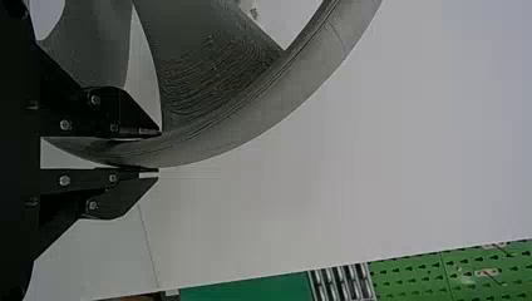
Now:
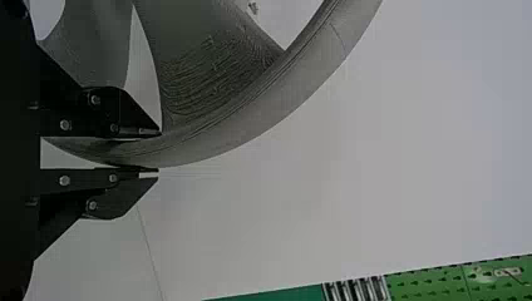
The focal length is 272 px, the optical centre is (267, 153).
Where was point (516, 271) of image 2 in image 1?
[494, 272]
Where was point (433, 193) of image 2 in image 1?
[411, 188]
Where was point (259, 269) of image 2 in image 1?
[250, 256]
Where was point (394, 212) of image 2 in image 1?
[376, 205]
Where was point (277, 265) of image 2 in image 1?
[268, 253]
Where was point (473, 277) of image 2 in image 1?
[454, 277]
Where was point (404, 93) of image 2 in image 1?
[387, 97]
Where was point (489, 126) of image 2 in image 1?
[461, 128]
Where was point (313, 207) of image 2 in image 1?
[302, 199]
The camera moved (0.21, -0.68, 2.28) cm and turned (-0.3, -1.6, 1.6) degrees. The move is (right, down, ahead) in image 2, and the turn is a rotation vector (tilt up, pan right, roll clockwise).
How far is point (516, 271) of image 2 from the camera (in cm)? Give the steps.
In image 1: (494, 272)
Lens distortion: small
With the camera's turn undone = (494, 272) rotated by (0.3, 1.6, -1.6) degrees = (510, 267)
Disparity in x = 510 - 516 = -6 px, too small to triangulate
Estimated depth ≈ 96.4 cm
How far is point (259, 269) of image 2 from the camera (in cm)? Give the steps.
In image 1: (250, 256)
Lens distortion: small
With the camera's turn undone = (250, 256) rotated by (0.3, 1.6, -1.6) degrees = (260, 255)
Disparity in y = 255 - 269 = -14 px
Pixels from centre = 255 - 153 = 102 px
Depth = (focal length · move down - pixels from centre · move ahead) / disparity = (272 · (-0.68) - 102 · 2.28) / (-14) = (-184.96 - 232.56) / (-14) = -417.52 / (-14) = 29.8 cm
